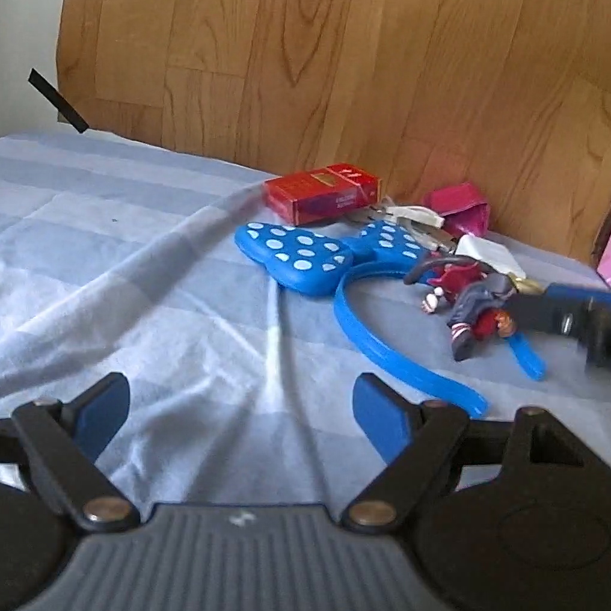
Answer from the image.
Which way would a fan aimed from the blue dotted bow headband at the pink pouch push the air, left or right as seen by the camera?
right

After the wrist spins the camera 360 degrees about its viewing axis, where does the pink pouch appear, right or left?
right

